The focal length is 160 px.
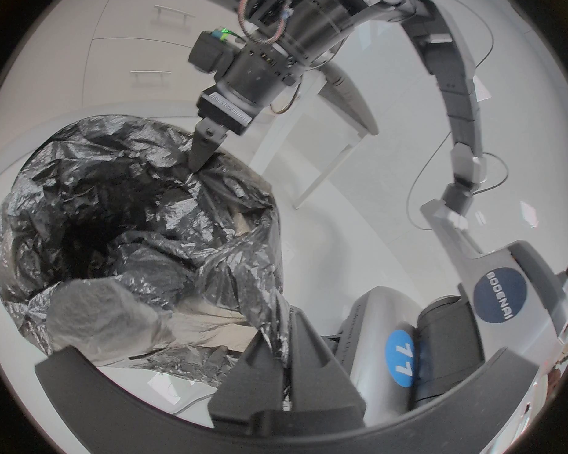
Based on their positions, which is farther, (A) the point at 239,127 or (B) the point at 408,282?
(B) the point at 408,282

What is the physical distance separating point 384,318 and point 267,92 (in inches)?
14.41

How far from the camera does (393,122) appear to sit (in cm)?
79.2

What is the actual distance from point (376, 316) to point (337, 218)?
729 millimetres

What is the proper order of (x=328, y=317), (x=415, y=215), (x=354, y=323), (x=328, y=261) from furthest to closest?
(x=415, y=215), (x=328, y=261), (x=328, y=317), (x=354, y=323)

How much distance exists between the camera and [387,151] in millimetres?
901

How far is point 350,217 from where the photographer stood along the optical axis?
105.0 centimetres

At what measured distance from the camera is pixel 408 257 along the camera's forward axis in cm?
111.6

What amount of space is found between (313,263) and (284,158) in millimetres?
704

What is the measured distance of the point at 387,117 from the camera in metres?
0.793

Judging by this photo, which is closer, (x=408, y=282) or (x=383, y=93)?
(x=383, y=93)

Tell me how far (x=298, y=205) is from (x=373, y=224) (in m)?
0.835

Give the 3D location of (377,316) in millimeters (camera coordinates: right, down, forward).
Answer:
(168, 161, 234)

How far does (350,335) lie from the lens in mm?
226

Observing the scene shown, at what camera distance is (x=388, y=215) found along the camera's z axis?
3.560 feet

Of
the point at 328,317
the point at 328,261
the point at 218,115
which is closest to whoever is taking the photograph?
the point at 218,115

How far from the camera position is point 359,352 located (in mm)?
175

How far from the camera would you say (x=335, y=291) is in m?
0.551

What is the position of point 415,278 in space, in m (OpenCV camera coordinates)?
(1.197, 0.472, 1.137)

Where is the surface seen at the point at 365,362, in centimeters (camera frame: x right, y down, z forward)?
(11.1, 18.7, 16.0)

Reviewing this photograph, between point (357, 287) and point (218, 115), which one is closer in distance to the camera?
point (218, 115)

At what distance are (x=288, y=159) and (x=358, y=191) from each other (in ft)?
1.942

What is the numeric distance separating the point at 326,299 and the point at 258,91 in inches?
22.16
